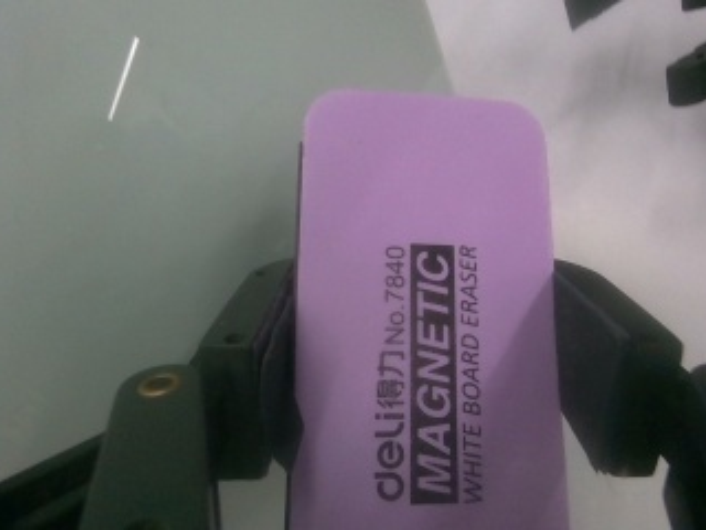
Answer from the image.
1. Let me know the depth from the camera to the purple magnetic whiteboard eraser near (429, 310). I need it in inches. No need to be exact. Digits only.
3
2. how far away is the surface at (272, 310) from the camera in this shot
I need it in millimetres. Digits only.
78
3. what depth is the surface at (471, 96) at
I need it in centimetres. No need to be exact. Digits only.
31
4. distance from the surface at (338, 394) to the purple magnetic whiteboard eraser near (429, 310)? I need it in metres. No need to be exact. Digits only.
0.02
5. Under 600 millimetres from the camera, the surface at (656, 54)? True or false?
True
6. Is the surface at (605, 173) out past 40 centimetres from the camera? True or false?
False
